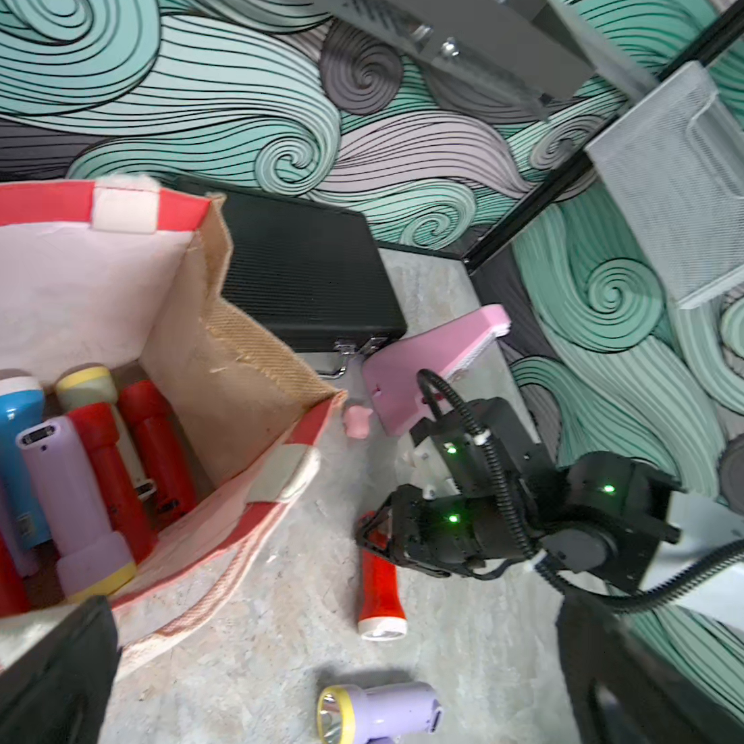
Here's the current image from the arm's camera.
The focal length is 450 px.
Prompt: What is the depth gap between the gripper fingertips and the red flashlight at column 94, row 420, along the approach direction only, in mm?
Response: Around 237mm.

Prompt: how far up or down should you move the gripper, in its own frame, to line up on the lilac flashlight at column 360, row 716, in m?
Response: Down by 0.363m.

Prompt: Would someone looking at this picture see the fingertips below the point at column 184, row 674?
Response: No.

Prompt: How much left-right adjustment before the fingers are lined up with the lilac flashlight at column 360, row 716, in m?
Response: Right by 0.021m.

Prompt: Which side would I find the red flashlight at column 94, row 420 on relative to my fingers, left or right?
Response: Left.

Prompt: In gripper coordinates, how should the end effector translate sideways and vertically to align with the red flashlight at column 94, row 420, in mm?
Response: Left by 192mm, then down by 123mm.

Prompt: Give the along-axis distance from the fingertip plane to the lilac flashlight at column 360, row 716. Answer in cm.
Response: Around 15.8cm.

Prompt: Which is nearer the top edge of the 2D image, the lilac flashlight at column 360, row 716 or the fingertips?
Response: The fingertips.

